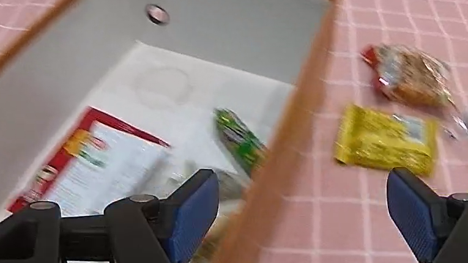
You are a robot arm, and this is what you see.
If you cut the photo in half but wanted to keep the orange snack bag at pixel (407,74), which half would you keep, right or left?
right

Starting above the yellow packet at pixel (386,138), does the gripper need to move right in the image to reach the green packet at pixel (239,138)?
no

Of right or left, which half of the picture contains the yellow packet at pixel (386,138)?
right

